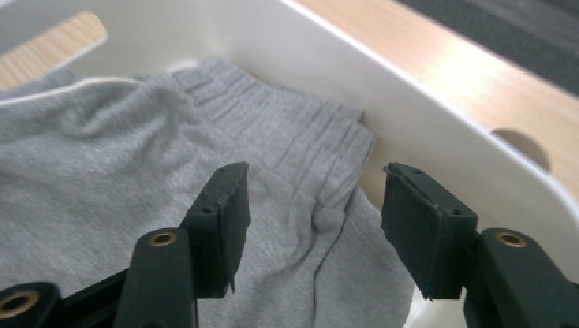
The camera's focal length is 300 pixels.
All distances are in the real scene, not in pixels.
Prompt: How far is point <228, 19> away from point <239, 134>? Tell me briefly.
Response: Approximately 91 mm.

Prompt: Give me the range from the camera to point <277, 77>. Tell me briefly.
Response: Roughly 203 mm from the viewpoint.

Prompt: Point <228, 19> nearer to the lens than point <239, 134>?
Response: no

